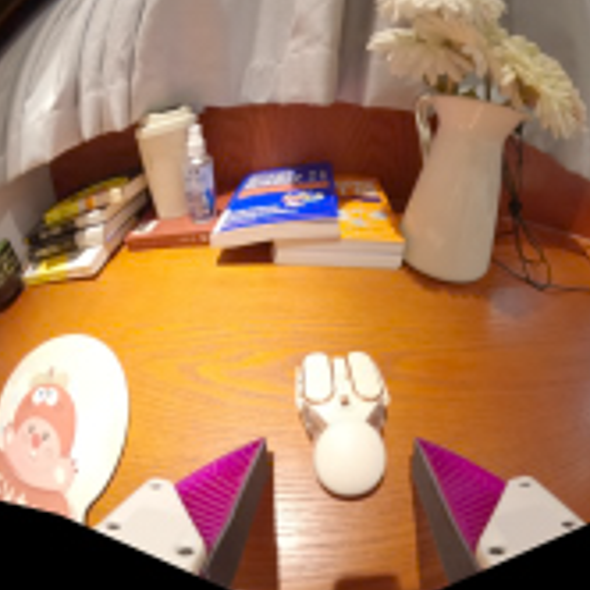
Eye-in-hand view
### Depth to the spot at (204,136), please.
18.1 inches

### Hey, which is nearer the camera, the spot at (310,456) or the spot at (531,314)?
the spot at (310,456)

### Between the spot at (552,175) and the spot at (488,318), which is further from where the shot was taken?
the spot at (552,175)

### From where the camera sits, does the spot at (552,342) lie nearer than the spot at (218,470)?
nope

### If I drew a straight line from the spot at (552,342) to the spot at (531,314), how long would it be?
1.9 inches

